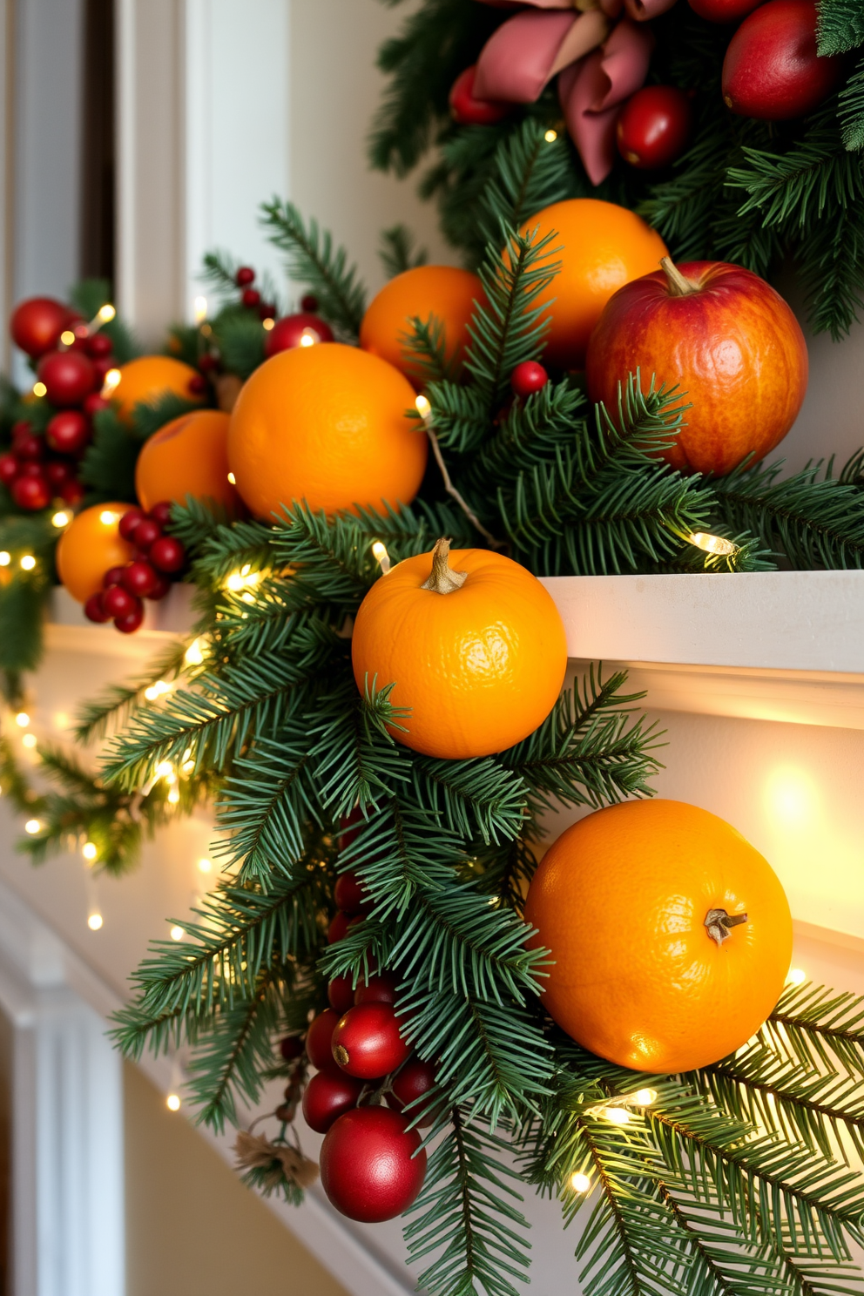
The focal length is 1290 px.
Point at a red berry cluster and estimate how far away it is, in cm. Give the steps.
Location: (138, 569)
Opposite edges: (114, 624), (170, 501)
Span in pixels = sqrt((170 - 114)^2 + (624 - 501)^2) = 135 px
Physical span ≈ 6.1 cm
Distance from the camera = focal length * physical span / span in pixels = 1290 * 6.1 / 135 = 58.3 cm
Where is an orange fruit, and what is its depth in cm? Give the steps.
Location: (659, 936)
Opposite edges: (605, 812), (714, 1060)
Span in pixels = sqrt((714 - 605)^2 + (1060 - 812)^2) = 271 px
Physical span ≈ 7.9 cm
Distance from the camera = focal length * physical span / span in pixels = 1290 * 7.9 / 271 = 37.6 cm
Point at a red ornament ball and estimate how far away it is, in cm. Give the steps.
Location: (372, 1164)
Opposite edges: (371, 1107), (374, 1222)
Span in pixels = sqrt((374 - 371)^2 + (1222 - 1107)^2) = 115 px
Physical span ≈ 3.3 cm
Distance from the camera = focal length * physical span / span in pixels = 1290 * 3.3 / 115 = 37.0 cm
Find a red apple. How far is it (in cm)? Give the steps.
Location: (705, 356)
Opposite edges: (614, 294), (793, 421)
Span in pixels = sqrt((793 - 614)^2 + (421 - 294)^2) = 219 px
Physical span ≈ 7.1 cm
Distance from the camera = focal length * physical span / span in pixels = 1290 * 7.1 / 219 = 41.8 cm
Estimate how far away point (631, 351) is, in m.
0.42
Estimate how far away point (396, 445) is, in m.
0.48
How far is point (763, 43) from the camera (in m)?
0.43
